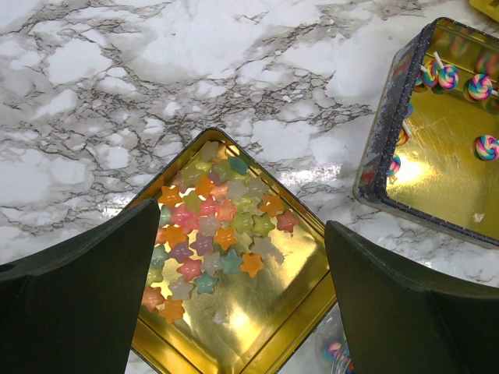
How far would the fingers have to move in a straight line to touch the shallow gold tin tray at (245, 329)?
Around 174 mm.

